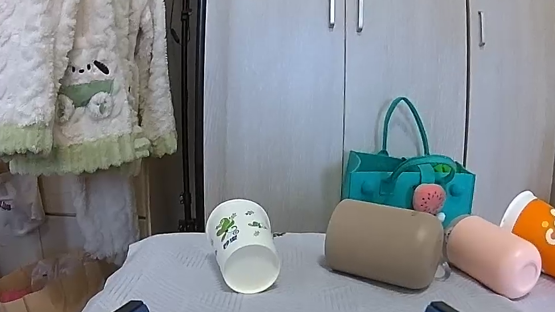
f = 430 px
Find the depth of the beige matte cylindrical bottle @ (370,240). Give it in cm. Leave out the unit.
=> 39.4
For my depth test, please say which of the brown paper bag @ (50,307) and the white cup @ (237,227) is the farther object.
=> brown paper bag
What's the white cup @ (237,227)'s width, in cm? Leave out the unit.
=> 5.4
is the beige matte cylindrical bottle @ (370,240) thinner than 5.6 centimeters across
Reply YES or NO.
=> NO
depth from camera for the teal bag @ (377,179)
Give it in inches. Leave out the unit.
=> 34.2
